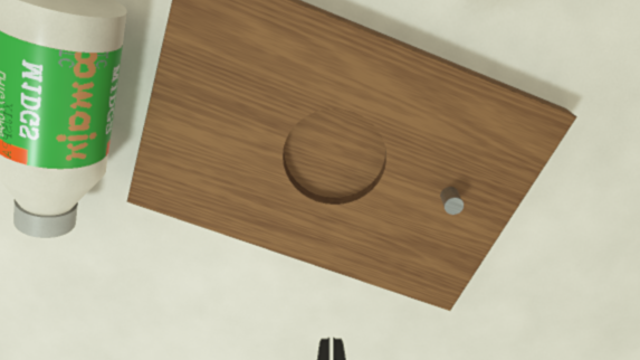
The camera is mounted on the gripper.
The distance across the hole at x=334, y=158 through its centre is 5.4 cm.
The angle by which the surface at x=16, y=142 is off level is 5°.
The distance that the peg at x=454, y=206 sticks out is 1.3 cm.
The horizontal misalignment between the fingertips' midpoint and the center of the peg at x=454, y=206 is 6.5 cm.
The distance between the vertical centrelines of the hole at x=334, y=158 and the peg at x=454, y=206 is 6.5 cm.
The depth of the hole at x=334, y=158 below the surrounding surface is 0.8 cm.
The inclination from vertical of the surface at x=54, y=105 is 64°.
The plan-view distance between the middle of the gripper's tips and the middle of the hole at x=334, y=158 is 0.3 cm.
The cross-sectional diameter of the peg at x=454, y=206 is 1.0 cm.
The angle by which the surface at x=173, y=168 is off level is 0°.
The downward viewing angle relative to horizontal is 64°.
